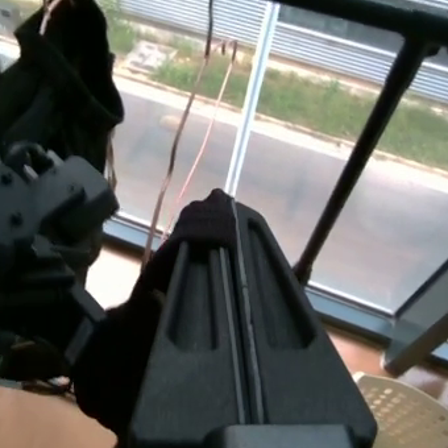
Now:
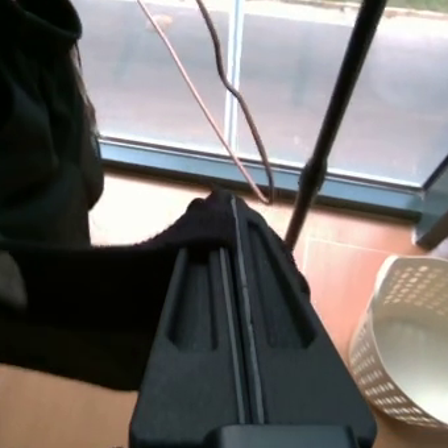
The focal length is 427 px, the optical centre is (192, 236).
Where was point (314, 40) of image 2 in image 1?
[311, 166]
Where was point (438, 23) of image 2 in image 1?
[418, 173]
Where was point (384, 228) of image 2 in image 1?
[355, 347]
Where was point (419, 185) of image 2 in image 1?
[391, 312]
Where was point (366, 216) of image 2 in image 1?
[340, 333]
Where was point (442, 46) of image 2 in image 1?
[420, 193]
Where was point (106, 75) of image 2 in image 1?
[123, 159]
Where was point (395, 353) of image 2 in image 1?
out of view
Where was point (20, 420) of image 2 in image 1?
out of view
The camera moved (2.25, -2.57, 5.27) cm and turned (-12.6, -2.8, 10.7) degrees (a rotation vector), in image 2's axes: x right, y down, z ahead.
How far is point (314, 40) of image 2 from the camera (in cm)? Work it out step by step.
Match in image 1: (311, 166)
Lens distortion: small
Corrected for the turn = (311, 166) rotated by (12.6, 2.8, -10.7) degrees = (317, 37)
Parallax in x = 317 - 314 = 3 px, too small to triangulate
Depth by eye ≈ 92.8 cm
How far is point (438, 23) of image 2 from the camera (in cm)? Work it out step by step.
Match in image 1: (418, 173)
Lens distortion: small
Corrected for the turn = (418, 173) rotated by (12.6, 2.8, -10.7) degrees = (436, 21)
Parallax in x = 436 - 438 = -2 px, too small to triangulate
Depth by eye ≈ 83.9 cm
